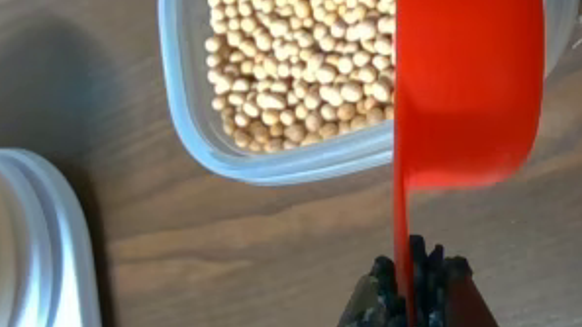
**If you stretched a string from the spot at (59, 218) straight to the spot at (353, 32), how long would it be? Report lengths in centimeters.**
Approx. 21.7 cm

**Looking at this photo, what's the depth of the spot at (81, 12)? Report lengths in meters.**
Approx. 0.413 m

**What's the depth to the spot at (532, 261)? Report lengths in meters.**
Approx. 0.244 m

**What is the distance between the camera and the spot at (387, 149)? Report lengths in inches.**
Approx. 8.3 in

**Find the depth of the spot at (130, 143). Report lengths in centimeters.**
Approx. 38.0 cm

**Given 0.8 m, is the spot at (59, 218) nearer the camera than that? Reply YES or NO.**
YES

